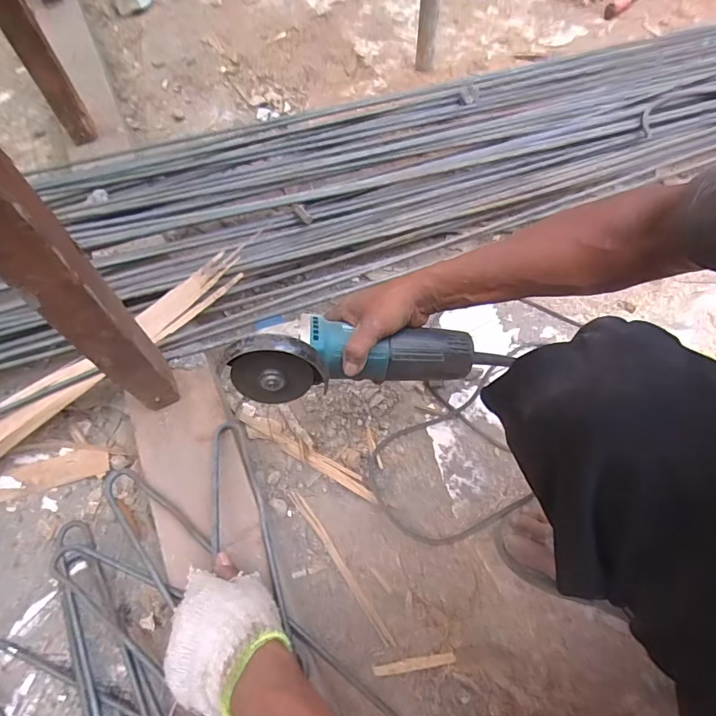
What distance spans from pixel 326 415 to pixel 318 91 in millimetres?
829

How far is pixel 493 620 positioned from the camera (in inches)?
20.16

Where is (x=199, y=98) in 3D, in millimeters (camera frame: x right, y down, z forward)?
(-369, -607, 1041)

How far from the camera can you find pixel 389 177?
0.754m

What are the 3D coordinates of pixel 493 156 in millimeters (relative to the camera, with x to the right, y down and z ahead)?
(234, -349, 772)

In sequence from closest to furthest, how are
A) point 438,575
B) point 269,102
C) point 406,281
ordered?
point 406,281
point 438,575
point 269,102

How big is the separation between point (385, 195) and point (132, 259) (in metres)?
0.414

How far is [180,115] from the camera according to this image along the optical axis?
3.283 feet

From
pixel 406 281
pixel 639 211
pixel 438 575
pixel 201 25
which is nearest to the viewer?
pixel 639 211

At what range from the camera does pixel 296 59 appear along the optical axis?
3.692ft

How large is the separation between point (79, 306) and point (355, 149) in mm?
584

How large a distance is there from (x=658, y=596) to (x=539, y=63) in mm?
1118

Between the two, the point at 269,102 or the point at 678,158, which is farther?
the point at 269,102

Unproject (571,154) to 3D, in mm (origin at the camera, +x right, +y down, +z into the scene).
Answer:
(374, -356, 782)

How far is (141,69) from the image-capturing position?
3.564 ft

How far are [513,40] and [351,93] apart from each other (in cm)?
43.6

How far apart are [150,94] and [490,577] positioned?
47.30 inches

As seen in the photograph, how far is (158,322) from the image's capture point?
624mm

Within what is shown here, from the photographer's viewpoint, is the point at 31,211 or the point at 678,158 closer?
the point at 31,211

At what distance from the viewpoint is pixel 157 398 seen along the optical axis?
564 millimetres

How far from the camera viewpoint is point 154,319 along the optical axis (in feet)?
2.041

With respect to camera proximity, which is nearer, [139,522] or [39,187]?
[139,522]

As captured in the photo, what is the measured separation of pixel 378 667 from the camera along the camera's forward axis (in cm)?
49.4
